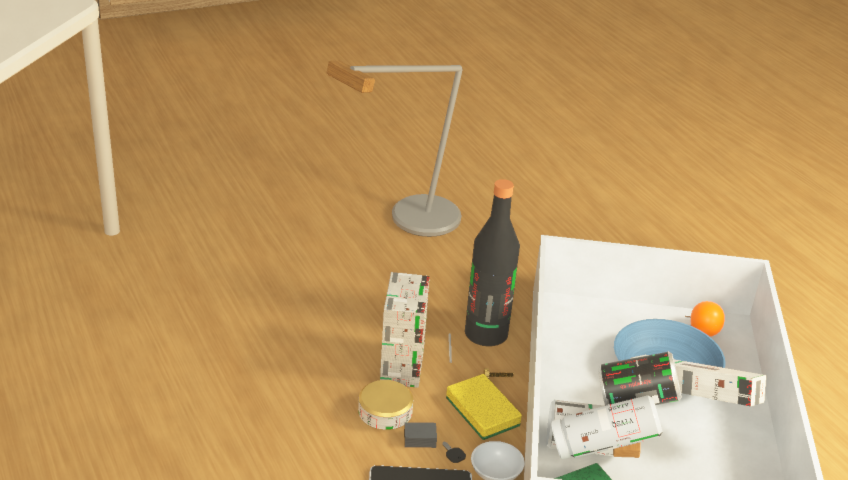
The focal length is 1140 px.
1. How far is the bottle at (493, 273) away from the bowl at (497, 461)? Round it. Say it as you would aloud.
One foot.
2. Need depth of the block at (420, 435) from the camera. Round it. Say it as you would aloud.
Six feet.
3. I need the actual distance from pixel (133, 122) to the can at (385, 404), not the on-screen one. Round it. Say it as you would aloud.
Four feet.
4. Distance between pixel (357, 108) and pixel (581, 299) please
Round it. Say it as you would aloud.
Three feet.
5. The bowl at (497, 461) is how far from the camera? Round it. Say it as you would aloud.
Six feet.
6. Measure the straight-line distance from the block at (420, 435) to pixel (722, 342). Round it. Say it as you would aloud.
Two feet.
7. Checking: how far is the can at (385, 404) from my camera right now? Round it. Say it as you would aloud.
Six feet.
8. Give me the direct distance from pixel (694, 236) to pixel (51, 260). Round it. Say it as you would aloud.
Four feet.
